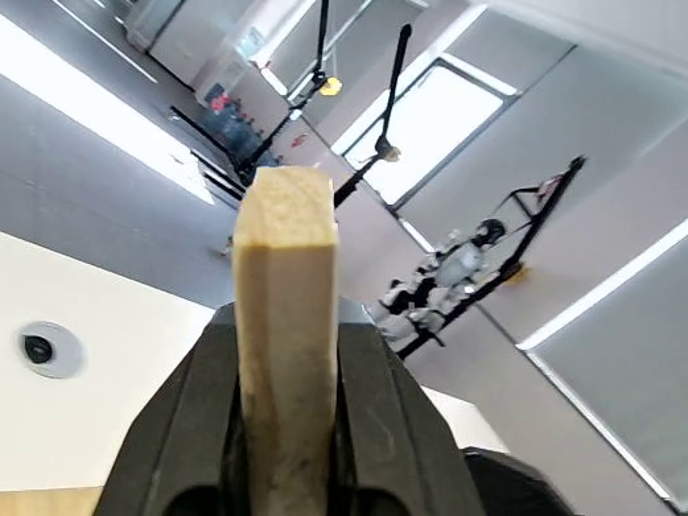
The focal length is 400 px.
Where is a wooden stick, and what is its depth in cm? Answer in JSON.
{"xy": [304, 379], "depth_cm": 5.9}
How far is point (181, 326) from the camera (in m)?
0.510
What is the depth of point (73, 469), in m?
0.299
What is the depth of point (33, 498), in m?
0.243
